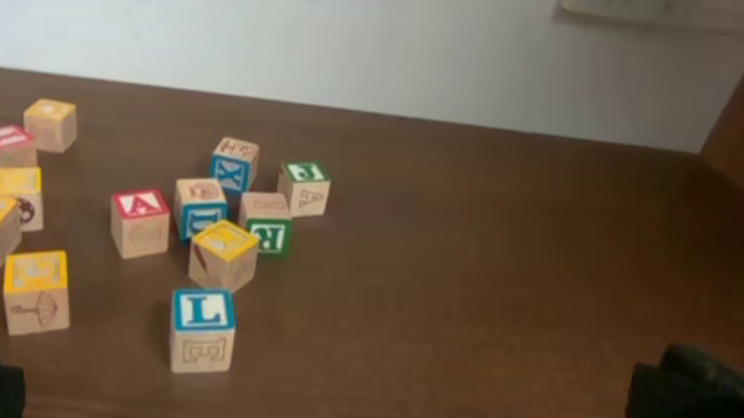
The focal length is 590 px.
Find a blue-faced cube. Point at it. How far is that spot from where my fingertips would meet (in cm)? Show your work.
Where the fingertips would meet: at (292, 381), depth ≈ 9.5 cm
Blue-faced cube: at (200, 201), depth ≈ 38.7 cm
Forward = object depth - fingertip depth = 38.7 - 9.5 = 29.2 cm
Right of the fingertips ≈ -6.1 cm
Down from the fingertips ≈ -1.1 cm
Distance = √(forward² + right² + down²) = √(29.2² + (-6.1)² + (-1.1)²) = 29.9 cm
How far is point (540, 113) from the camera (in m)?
0.678
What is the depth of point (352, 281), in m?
0.391
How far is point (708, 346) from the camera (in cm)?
39.0
